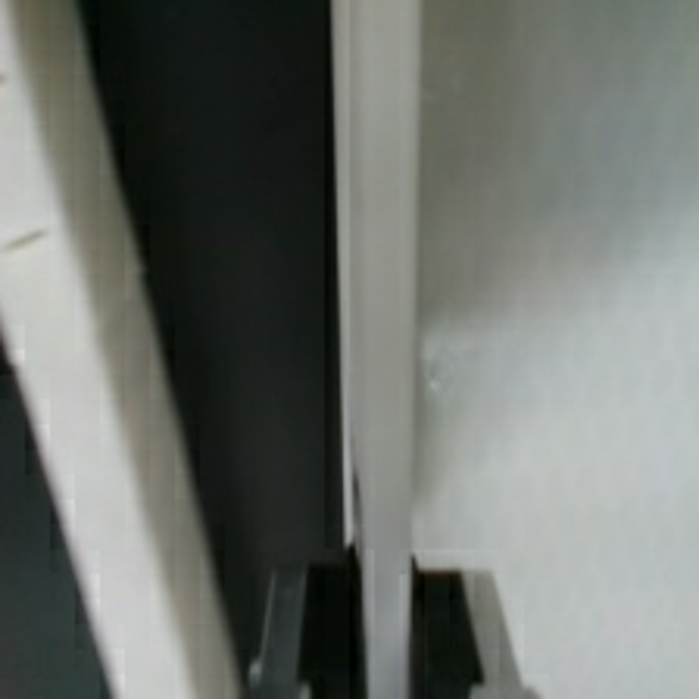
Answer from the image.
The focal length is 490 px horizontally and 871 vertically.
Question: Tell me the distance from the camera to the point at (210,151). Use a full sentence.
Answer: The point at (210,151) is at a depth of 15.1 cm.

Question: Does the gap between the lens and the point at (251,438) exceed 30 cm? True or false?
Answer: False

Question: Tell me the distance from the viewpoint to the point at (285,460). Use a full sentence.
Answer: Measured from the camera, the point at (285,460) is 17.4 cm away.

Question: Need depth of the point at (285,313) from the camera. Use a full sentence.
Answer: From the viewpoint of this photo, the point at (285,313) is 16.3 cm away.

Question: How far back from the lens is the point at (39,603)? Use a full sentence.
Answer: The point at (39,603) has a depth from the camera of 18.0 cm.

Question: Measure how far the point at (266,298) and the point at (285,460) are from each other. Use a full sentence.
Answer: The estimated distance from the point at (285,460) to the point at (266,298) is 3.5 cm.

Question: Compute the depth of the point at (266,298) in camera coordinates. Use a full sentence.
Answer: The distance from the camera to the point at (266,298) is 16.1 cm.

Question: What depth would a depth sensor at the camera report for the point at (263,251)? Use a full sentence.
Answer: From the look of it, the point at (263,251) is 15.8 cm from the camera.

